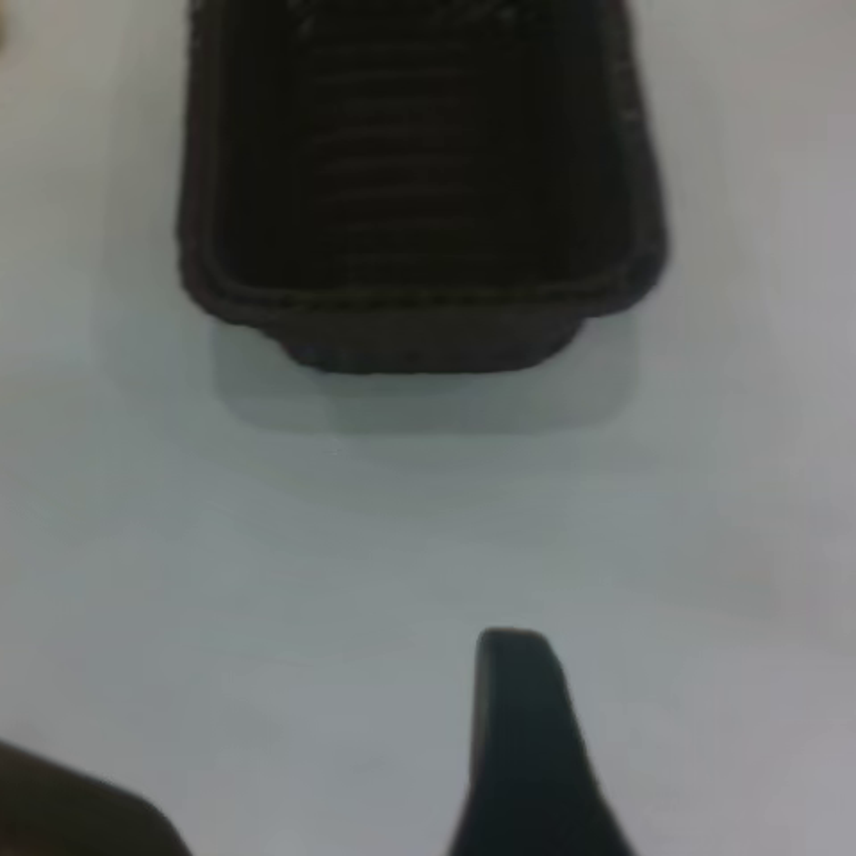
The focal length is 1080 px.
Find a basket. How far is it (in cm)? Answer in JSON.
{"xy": [423, 177], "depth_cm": 57.6}
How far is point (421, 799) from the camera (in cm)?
43.4
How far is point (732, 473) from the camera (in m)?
0.490
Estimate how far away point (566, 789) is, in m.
0.092
